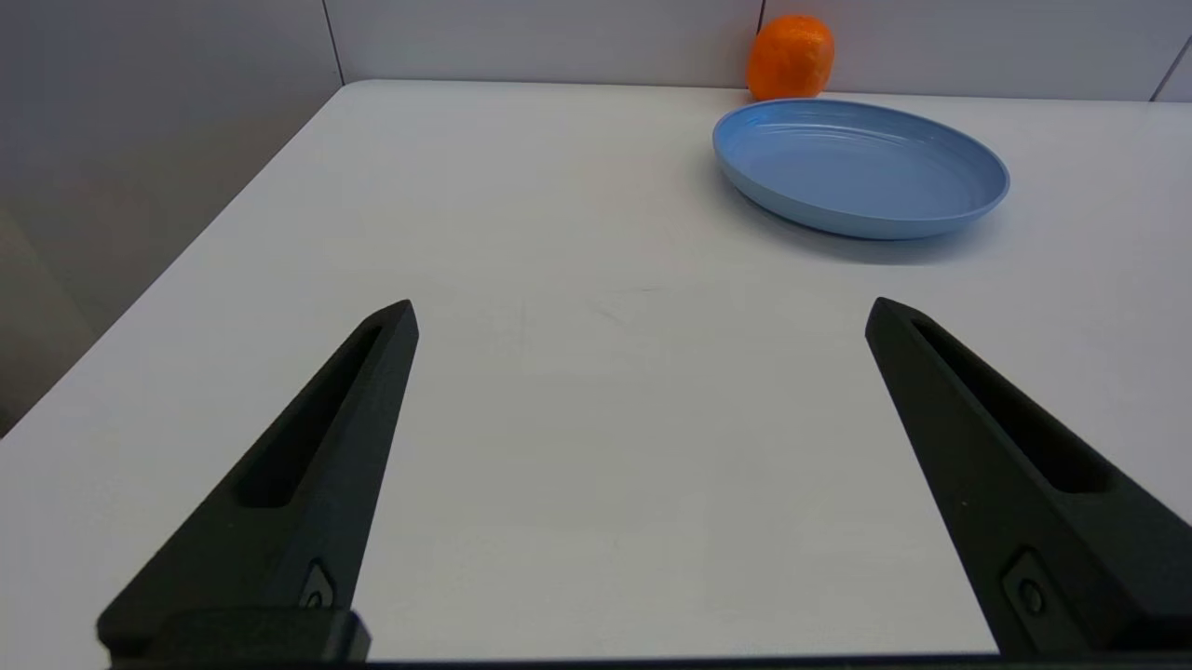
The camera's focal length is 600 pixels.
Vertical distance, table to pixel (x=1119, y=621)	13.6 cm
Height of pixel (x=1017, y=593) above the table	12.4 cm
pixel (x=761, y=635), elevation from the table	0.0 cm
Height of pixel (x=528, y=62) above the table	1.8 cm
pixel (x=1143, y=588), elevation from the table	13.9 cm
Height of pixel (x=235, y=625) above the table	14.0 cm
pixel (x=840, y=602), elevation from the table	0.0 cm
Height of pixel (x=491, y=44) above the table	3.4 cm
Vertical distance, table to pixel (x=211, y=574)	13.8 cm
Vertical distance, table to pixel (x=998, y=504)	12.9 cm
